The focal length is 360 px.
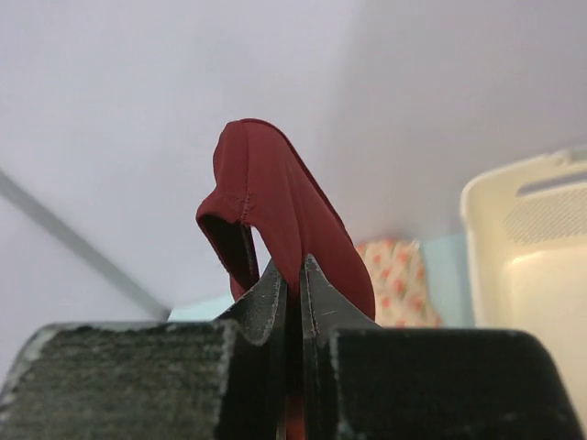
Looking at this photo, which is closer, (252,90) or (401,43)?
(401,43)

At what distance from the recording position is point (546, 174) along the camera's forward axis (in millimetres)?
513

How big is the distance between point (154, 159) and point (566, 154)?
0.69 meters

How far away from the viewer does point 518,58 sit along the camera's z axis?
1.651 feet

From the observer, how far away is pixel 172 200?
2.544 ft

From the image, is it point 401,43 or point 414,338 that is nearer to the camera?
point 414,338

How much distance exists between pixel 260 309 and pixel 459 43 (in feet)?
1.80

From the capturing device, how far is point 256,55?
54.7 centimetres

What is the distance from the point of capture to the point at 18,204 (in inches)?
32.32

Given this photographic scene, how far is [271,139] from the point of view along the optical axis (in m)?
0.15

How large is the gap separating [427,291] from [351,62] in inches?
16.51

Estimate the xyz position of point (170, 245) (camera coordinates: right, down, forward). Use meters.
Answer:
(-0.313, 0.055, 0.879)

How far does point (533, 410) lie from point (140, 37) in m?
0.66

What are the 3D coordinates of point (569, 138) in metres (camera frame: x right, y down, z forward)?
(0.439, -0.135, 0.572)

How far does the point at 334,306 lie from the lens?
0.294 ft

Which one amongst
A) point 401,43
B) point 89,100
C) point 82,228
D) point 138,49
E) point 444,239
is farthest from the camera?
point 82,228

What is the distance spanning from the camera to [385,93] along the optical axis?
0.56 meters

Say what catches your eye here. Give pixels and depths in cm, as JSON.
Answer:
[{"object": "dark red bra", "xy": [276, 196], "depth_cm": 13.1}]
